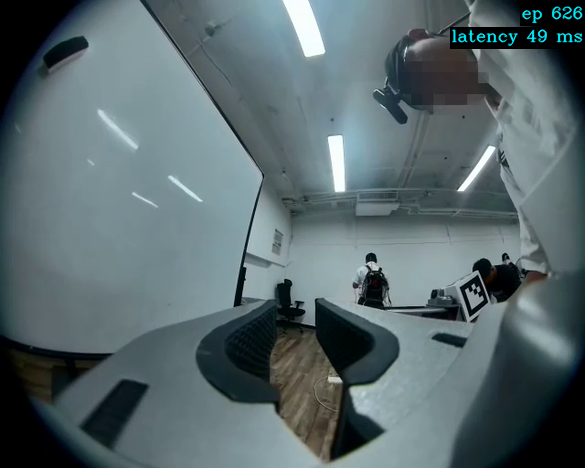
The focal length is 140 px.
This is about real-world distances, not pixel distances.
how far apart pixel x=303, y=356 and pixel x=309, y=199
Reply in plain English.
About 3.18 m apart.
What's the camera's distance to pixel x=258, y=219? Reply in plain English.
Its depth is about 2.56 m.
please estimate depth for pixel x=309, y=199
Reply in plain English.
3.33 m or so.
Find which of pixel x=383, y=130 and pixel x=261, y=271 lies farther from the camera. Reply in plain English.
Pixel x=261, y=271 is farther.
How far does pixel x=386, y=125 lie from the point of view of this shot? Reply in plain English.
The camera is 1.67 m from pixel x=386, y=125.
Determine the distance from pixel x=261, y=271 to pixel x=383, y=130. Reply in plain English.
~3.44 m
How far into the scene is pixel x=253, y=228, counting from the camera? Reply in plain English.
I'd say 2.43 m.
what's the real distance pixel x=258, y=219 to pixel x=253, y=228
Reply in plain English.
Just about 0.22 m.
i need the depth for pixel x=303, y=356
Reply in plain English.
It's 1.71 m away.
